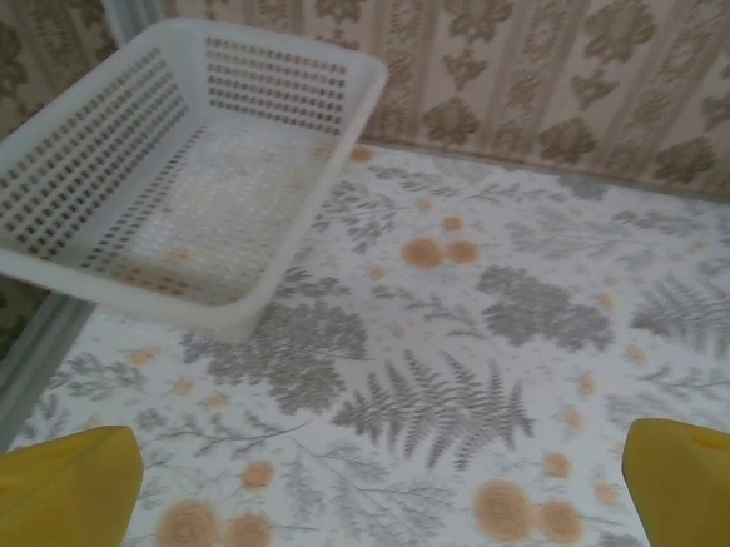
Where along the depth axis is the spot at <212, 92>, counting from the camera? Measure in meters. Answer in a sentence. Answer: The spot at <212, 92> has a depth from the camera of 0.572 m.
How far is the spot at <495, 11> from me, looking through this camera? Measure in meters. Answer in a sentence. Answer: The distance from the camera to the spot at <495, 11> is 0.478 m.
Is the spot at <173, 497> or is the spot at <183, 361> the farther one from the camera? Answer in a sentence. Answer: Between the spot at <183, 361> and the spot at <173, 497>, the one that lies farther from the camera is the spot at <183, 361>.
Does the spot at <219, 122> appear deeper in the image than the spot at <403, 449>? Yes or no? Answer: yes
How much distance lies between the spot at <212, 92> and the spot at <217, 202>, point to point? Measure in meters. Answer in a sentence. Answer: Between the spot at <212, 92> and the spot at <217, 202>, the distance is 0.158 m.
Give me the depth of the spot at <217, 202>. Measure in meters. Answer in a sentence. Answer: The estimated depth of the spot at <217, 202> from the camera is 0.506 m.
